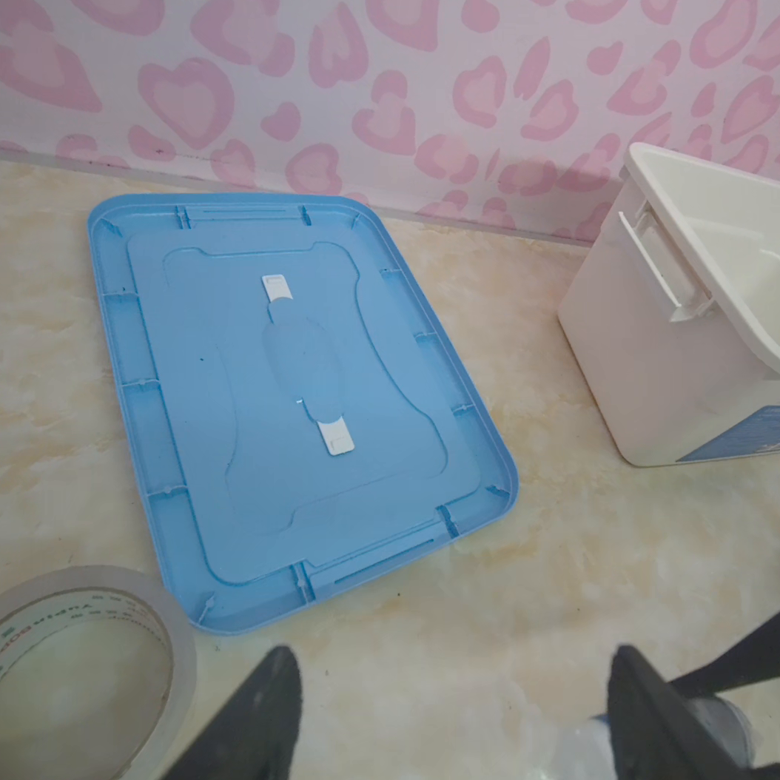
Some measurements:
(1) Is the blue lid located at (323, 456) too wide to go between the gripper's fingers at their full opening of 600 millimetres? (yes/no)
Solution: No.
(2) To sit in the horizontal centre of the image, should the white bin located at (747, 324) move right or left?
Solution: Left.
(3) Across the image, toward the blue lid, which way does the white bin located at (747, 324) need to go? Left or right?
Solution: Left.
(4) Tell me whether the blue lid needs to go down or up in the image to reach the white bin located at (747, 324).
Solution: Up.
